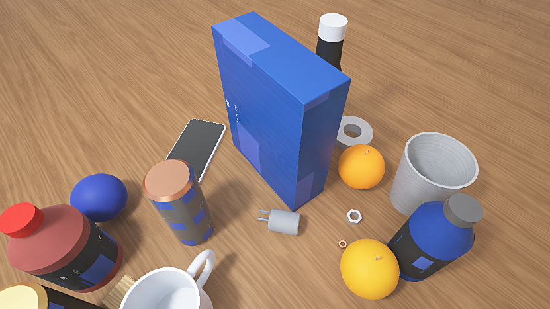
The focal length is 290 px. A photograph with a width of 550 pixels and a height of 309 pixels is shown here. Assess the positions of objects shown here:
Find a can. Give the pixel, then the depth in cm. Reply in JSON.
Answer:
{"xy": [179, 200], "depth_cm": 29.5}

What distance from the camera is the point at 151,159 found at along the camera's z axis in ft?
1.58

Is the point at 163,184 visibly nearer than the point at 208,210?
Yes

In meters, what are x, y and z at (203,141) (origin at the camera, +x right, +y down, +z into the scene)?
(-0.122, -0.022, 0.492)

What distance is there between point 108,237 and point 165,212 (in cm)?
11.1

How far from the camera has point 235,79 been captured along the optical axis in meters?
0.35

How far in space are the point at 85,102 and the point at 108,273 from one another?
36.0 cm

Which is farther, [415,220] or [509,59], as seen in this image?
[509,59]

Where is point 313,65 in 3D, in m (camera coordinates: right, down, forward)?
(0.038, -0.089, 0.282)

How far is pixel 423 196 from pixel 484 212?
0.14 meters

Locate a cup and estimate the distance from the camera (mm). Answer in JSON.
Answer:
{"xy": [434, 165], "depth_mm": 405}

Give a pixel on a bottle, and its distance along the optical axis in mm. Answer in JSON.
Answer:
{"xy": [60, 246], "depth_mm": 287}

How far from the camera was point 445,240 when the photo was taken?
275 mm

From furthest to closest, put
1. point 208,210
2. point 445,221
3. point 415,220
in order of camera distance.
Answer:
1. point 208,210
2. point 415,220
3. point 445,221

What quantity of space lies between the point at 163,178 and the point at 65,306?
0.437 feet

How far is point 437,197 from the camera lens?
1.140 feet

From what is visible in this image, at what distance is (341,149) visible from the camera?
0.49 m

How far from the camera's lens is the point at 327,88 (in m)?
0.26

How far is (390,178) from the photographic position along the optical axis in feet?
1.49

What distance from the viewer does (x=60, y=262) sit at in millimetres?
290
